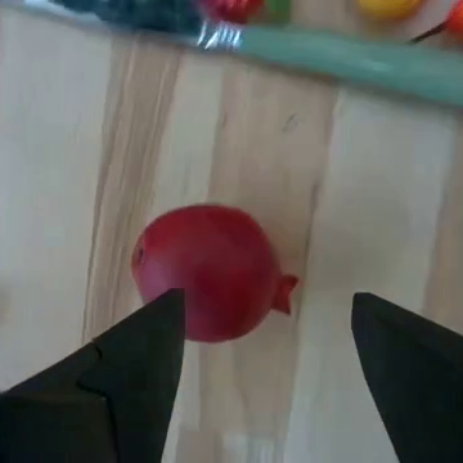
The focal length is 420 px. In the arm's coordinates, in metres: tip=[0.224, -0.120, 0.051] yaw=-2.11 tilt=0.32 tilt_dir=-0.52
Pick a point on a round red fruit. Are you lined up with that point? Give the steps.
Round red fruit: at (208, 273)
Where the gripper would land: (266, 295)
Gap right in the image ~ -0.018 m
Gap up in the image ~ 0.008 m
Image right, in the arm's axes = (cos(yaw), sin(yaw)) = (cos(-2.11), sin(-2.11)) = (-0.513, -0.858)
Image up, in the arm's axes = (-sin(yaw), cos(yaw)) = (0.858, -0.513)
Move = gap right * image right + gap up * image up = -0.018 * (-0.513, -0.858) + 0.008 * (0.858, -0.513) = (0.016, 0.011) m
Target = tip + move = (0.224, -0.120) + (0.016, 0.011) = (0.240, -0.109) m
Distance to move = sqrt(0.016**2 + 0.011**2) = 0.019 m
Lined up (within 0.02 m)? 0.019 < 0.02, so yes
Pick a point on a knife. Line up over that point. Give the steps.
Knife: at (382, 67)
Where the gripper would land: (266, 295)
Gap right in the image ~ 0.042 m
Gap up in the image ~ 0.076 m
Image right, in the arm's axes = (cos(yaw), sin(yaw)) = (cos(-2.11), sin(-2.11)) = (-0.513, -0.858)
Image up, in the arm's axes = (-sin(yaw), cos(yaw)) = (0.858, -0.513)
Move = gap right * image right + gap up * image up = 0.042 * (-0.513, -0.858) + 0.076 * (0.858, -0.513) = (0.044, -0.075) m
Target = tip + move = (0.224, -0.120) + (0.044, -0.075) = (0.268, -0.195) m
Distance to move = sqrt(0.044**2 + (-0.075)**2) = 0.087 m
Lined up before moving (within 0.02 m)? 0.087 >= 0.02, so no
